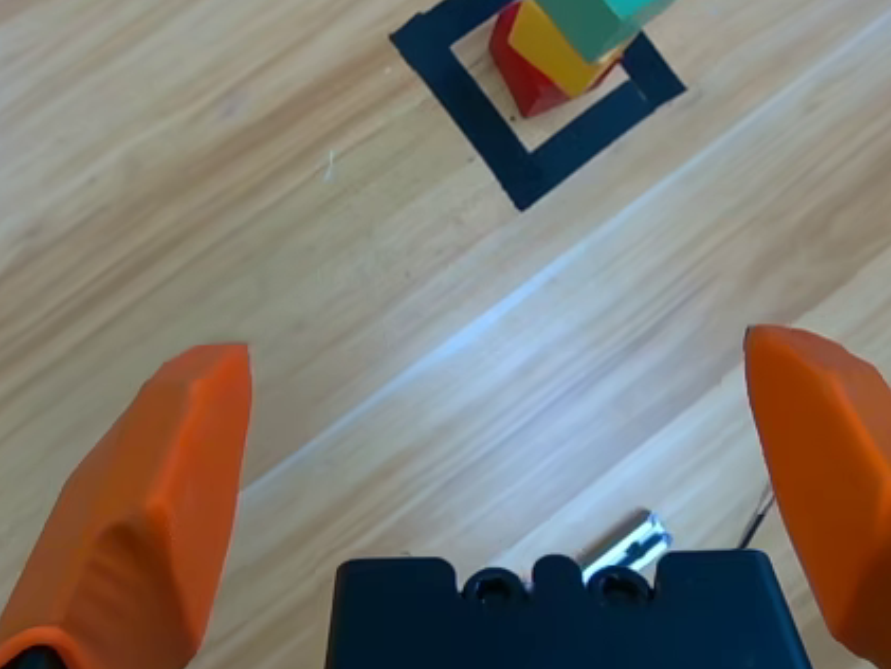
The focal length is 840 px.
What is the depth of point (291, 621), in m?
0.362
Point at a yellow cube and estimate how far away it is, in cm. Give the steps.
Position in the image: (538, 37)
Endpoints: (514, 28), (605, 74)
Size in the image = sqrt((605 - 514)^2 + (74 - 28)^2) = 102 px
Real size ≈ 4.2 cm
Depth = focal length * real size / size in the image = 840 * 4.2 / 102 = 34.6 cm
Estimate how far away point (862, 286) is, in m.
0.397
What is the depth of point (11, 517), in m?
0.356
